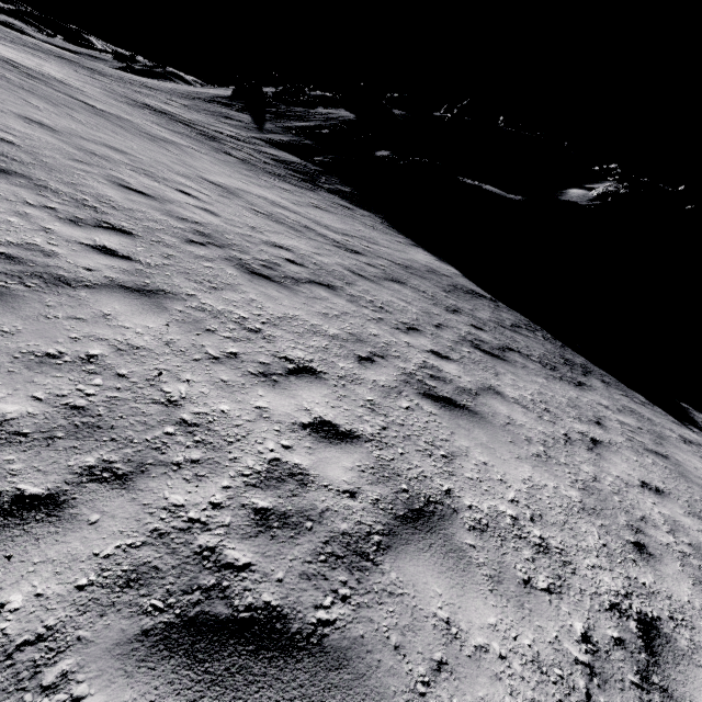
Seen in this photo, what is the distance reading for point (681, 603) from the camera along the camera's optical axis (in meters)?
3.62

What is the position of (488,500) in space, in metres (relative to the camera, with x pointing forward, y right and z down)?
(3.74, 1.47, 1.60)

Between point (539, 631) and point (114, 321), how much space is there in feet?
15.3

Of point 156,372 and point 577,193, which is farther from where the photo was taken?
point 577,193

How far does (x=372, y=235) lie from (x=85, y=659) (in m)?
16.8

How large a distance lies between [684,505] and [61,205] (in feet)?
37.1

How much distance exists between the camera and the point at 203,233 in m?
7.48

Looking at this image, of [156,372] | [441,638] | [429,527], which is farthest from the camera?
[156,372]

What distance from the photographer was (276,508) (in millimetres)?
2580

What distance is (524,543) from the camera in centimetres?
341

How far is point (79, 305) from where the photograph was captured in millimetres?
3629

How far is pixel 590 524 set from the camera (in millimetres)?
4168

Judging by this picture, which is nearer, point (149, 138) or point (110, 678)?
point (110, 678)

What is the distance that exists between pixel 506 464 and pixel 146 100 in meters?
33.3

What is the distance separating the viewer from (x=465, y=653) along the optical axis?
227 cm

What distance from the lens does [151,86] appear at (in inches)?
1359

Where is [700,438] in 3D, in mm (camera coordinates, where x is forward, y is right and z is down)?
(10453, 10404, 2597)

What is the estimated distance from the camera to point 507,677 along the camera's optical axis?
2.25 metres

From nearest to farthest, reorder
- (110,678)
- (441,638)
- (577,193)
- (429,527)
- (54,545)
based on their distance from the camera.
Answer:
(110,678) < (54,545) < (441,638) < (429,527) < (577,193)

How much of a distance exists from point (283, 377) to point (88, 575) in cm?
251

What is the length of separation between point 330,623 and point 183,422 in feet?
5.95

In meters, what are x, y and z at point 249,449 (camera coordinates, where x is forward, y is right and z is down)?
(2.95, -0.85, 0.82)

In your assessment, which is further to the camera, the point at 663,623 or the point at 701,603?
the point at 701,603
